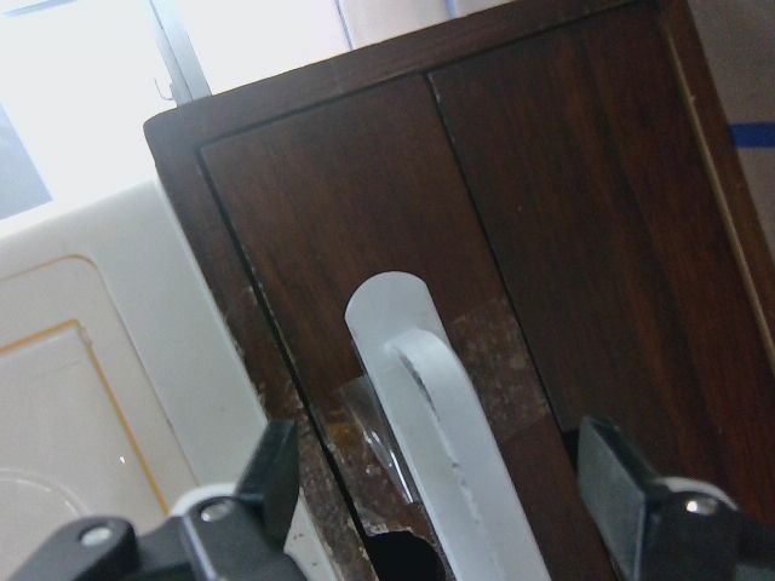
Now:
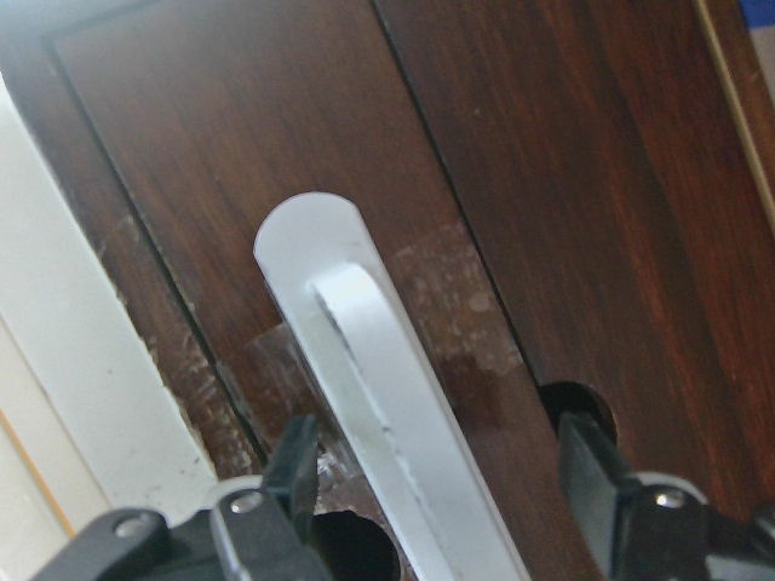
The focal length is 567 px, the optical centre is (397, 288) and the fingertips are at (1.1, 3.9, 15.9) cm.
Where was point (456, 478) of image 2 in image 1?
[506, 504]
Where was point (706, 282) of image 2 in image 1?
[699, 351]
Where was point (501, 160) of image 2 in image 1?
[538, 248]
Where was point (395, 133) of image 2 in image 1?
[456, 225]
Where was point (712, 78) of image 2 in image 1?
[706, 185]
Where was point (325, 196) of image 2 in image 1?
[402, 275]
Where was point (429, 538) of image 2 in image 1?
[480, 554]
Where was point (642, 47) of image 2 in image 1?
[650, 160]
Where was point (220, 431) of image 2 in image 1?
[309, 461]
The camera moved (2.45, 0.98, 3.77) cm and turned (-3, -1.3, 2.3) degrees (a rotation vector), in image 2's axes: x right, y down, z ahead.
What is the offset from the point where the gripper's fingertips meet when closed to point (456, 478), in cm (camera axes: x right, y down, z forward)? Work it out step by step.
In image 1: (506, 504)
Lens distortion: small
Without the rotation = (506, 504) rotated by (3, 1.3, -2.3) degrees = (525, 467)
Parallax in x = 525 - 456 = 69 px
Pixels from centre = 525 - 397 = 128 px
Depth = (focal length * move right - pixels from centre * move ahead) / parallax = (567 * 2.45 - 128 * 3.77) / 69 = (1389.15 - 482.56) / 69 = 906.59 / 69 = 13.1 cm
Right of the camera = (x - centre x) * depth / focal length = (456 - 397) * 13.1 / 567 = 1.4 cm
Down from the camera = (y - centre y) * depth / focal length = (478 - 288) * 13.1 / 567 = 4.4 cm
Offset = (right, down, depth) - fingertips = (1.4, 4.4, 13.1) - (1.1, 3.9, 15.9) = (0.3, 0.5, -2.8) cm
If I closed now, would that point be between the fingertips? maybe
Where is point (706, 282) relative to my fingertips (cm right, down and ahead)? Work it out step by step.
In image 1: (699, 351)
Lens distortion: small
Without the rotation = (699, 351) rotated by (3, 1.3, -2.3) degrees = (716, 309)
Parallax in y = 309 - 282 = 27 px
Pixels from centre = 309 - 288 = 21 px
Depth = (focal length * move down - pixels from centre * move ahead) / parallax = (567 * 0.98 - 21 * 3.77) / 27 = (555.66 - 79.17) / 27 = 476.49 / 27 = 17.6 cm
Right of the camera = (x - centre x) * depth / focal length = (706 - 397) * 17.6 / 567 = 9.6 cm
Down from the camera = (y - centre y) * depth / focal length = (282 - 288) * 17.6 / 567 = -0.2 cm
Offset = (right, down, depth) - fingertips = (9.6, -0.2, 17.6) - (1.1, 3.9, 15.9) = (8.5, -4.1, 1.7) cm
If I closed now, would that point be between the fingertips? no
